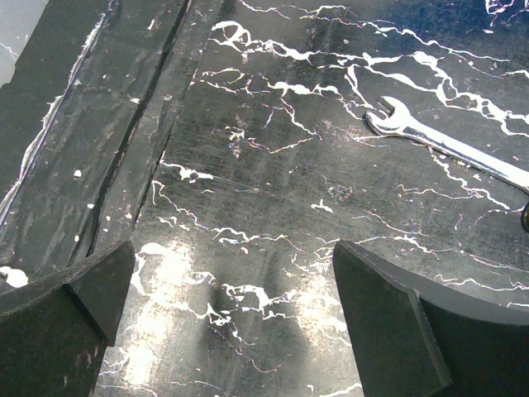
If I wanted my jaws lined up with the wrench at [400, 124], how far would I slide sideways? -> That's 13.5 cm right.
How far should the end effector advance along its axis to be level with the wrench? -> The wrench: 14.8 cm.
